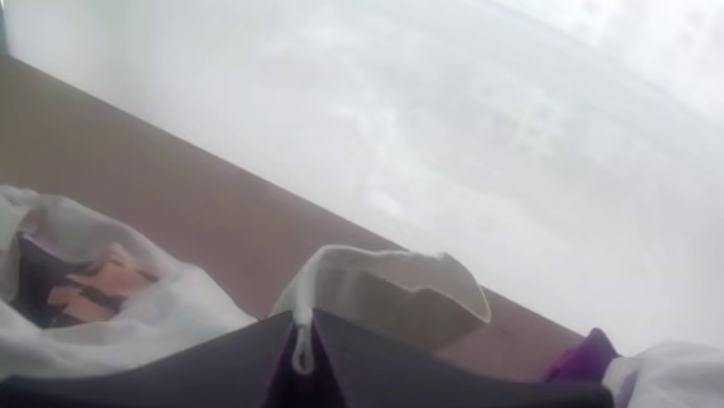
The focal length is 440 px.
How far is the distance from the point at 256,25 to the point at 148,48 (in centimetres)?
24.5

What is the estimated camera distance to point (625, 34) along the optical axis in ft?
1.311

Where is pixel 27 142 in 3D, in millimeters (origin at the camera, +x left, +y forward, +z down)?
(423, 431, -81)

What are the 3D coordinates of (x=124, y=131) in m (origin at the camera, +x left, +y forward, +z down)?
(0.292, 0.477, -0.092)

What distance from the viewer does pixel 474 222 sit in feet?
2.027

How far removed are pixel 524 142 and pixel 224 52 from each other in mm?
455

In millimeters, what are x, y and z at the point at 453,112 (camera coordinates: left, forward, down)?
(-119, 543, -117)

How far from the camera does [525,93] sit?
19.47 inches

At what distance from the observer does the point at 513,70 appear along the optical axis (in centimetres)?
48.5

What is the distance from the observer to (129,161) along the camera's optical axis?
0.445 m

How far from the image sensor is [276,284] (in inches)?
15.08

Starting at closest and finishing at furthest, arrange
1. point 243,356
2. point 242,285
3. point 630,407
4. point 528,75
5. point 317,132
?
point 243,356 → point 630,407 → point 242,285 → point 528,75 → point 317,132

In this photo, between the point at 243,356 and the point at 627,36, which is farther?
the point at 627,36

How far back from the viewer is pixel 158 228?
39.5 cm

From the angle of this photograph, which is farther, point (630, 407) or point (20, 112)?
point (20, 112)

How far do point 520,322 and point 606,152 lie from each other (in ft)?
0.810

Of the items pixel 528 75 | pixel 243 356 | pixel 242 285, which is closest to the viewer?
pixel 243 356

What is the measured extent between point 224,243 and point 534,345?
321mm

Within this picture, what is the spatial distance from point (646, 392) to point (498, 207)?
37.9 cm

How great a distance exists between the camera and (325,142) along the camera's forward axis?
25.43 inches

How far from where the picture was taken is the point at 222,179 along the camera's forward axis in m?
0.457

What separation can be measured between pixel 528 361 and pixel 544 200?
24.8 centimetres

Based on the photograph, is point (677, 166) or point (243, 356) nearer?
point (243, 356)
